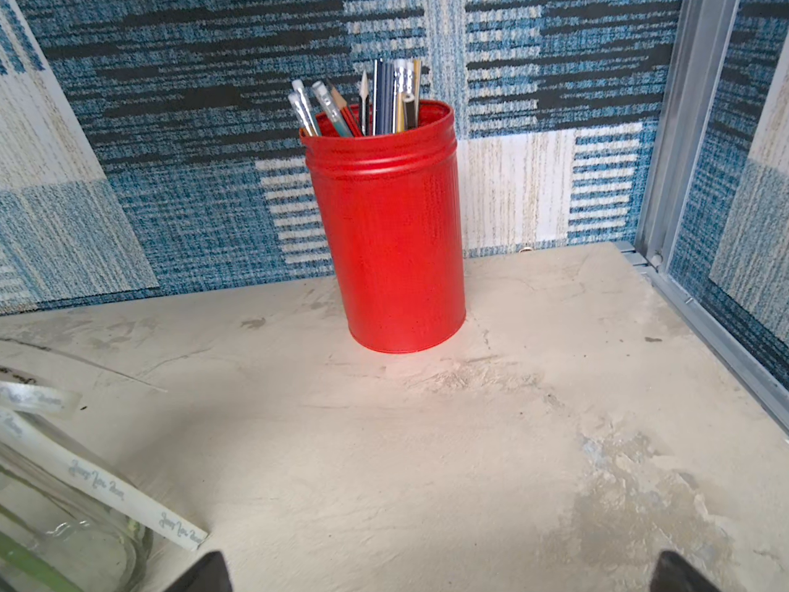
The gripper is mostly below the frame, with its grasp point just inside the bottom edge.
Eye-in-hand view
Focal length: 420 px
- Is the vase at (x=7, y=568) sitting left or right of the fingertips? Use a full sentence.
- In this image, the vase at (x=7, y=568) sits on the gripper's left.
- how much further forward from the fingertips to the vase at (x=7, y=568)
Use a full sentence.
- Along the gripper's pointing direction, the vase at (x=7, y=568) lies ahead of the fingertips by 0.044 metres.
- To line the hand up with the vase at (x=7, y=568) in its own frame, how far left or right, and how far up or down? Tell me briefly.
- It's 0.175 metres left and 0.056 metres down.
